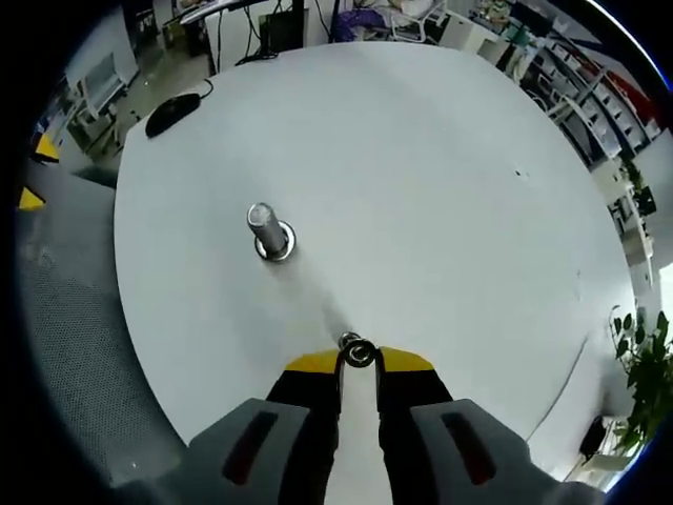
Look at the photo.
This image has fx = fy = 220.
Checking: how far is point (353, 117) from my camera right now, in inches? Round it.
10
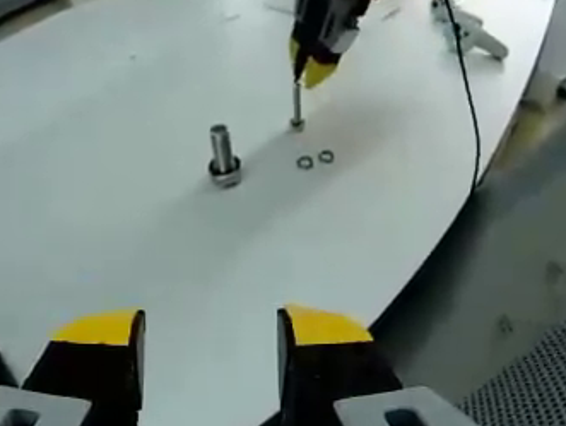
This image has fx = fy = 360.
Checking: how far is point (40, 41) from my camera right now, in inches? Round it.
28
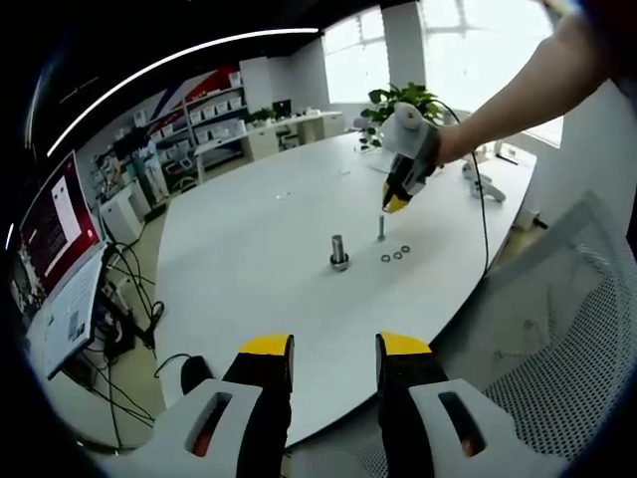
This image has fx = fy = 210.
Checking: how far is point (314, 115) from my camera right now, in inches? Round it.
127
